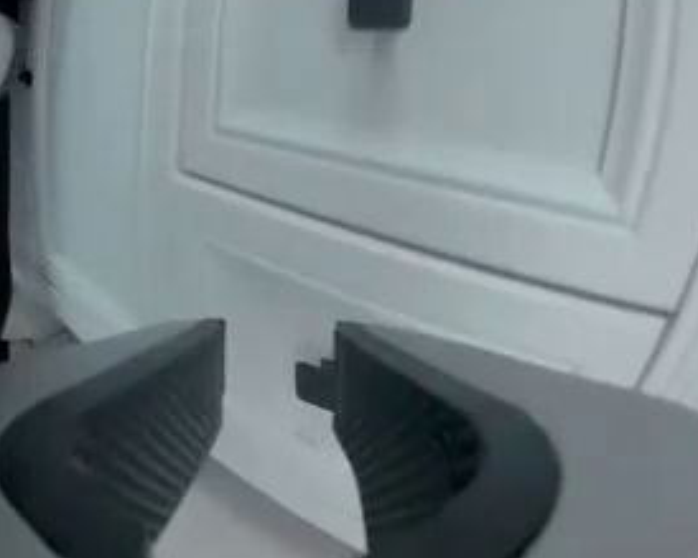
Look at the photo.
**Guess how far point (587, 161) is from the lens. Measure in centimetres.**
14.9 centimetres

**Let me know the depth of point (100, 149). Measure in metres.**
0.283 metres

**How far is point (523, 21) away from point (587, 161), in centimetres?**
6.5 centimetres

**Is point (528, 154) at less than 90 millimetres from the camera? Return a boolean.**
False

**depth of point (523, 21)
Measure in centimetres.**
13.2 centimetres

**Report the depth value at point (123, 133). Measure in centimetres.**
26.1 centimetres

